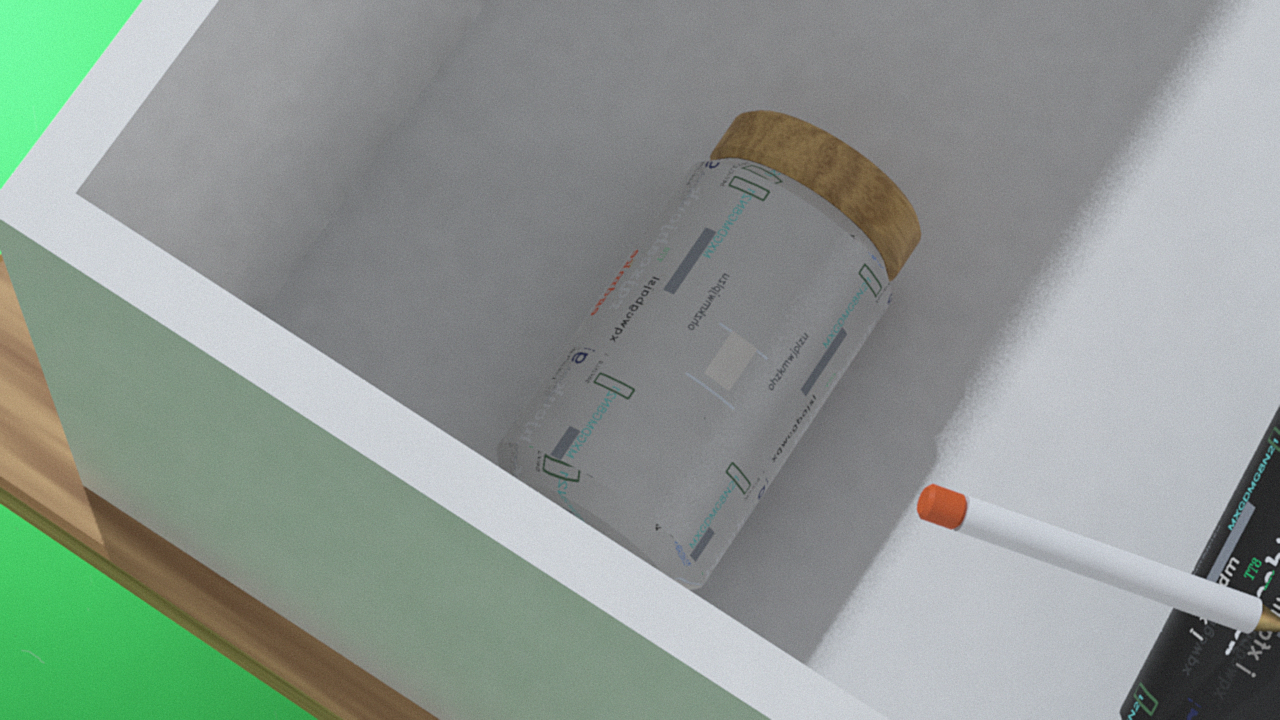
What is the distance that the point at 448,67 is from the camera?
988mm

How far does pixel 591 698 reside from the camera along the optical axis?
808 mm

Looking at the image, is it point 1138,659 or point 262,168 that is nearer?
point 262,168

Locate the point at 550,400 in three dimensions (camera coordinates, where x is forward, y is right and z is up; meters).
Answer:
(0.912, -0.022, -0.010)

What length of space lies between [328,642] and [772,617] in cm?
11.2

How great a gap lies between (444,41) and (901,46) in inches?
4.82

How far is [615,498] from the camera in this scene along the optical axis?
89.6 cm

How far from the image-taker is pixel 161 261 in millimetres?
742

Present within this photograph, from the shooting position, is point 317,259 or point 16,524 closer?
point 317,259

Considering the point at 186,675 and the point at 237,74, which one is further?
the point at 186,675

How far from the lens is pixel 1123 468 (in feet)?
3.174

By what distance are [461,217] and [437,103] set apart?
0.032 meters

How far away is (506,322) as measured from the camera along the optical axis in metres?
0.969

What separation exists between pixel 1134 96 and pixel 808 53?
0.287 ft

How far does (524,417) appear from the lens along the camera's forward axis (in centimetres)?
91.7

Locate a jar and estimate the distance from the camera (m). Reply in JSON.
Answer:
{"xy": [716, 343], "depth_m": 0.907}

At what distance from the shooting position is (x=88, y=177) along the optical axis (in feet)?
2.452

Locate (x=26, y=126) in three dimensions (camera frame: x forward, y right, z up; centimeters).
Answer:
(171.0, -28.0, 10.7)
